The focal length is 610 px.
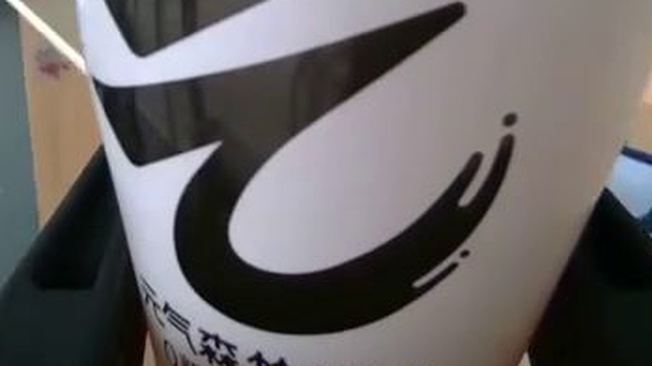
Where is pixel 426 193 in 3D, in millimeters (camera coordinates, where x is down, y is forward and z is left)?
(1, 65, -10)

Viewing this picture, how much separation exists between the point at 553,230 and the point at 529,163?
0.01 metres

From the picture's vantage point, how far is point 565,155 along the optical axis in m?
0.07

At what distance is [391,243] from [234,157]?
0.76 inches

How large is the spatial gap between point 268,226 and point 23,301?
1.38 inches

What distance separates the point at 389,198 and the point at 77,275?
0.152 ft

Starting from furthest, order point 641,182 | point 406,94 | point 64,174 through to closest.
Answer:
point 64,174, point 641,182, point 406,94

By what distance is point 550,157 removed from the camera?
67 millimetres

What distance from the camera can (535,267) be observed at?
77mm

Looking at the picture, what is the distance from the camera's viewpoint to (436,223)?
0.07 metres

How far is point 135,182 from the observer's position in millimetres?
71

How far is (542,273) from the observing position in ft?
0.26

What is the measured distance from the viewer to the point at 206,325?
7.7cm

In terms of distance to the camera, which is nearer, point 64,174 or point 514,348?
point 514,348

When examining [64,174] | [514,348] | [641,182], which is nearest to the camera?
[514,348]

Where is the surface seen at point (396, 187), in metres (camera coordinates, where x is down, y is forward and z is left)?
(0.000, 0.064, -0.007)

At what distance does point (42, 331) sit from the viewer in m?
0.07

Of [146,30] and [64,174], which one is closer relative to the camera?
[146,30]

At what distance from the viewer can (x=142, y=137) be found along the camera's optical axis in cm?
6.6

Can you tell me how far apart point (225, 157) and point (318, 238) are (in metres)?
0.01

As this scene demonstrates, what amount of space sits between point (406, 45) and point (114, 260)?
0.05 meters

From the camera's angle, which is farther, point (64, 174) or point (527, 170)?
point (64, 174)

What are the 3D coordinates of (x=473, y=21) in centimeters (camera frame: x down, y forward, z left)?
(-1.5, 5.6, -1.3)
